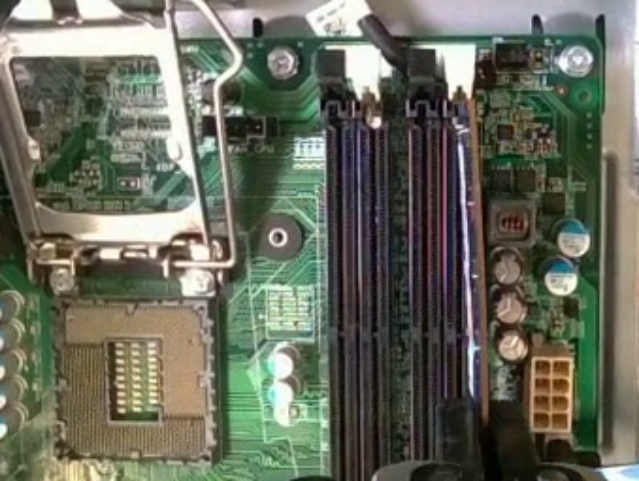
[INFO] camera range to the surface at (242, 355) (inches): 7.8
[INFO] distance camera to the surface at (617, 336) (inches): 7.5
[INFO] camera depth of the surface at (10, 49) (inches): 6.9
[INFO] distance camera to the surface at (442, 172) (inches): 6.9
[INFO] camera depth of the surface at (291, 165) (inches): 7.4
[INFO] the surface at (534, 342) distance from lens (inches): 6.9
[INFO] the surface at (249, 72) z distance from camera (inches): 7.4
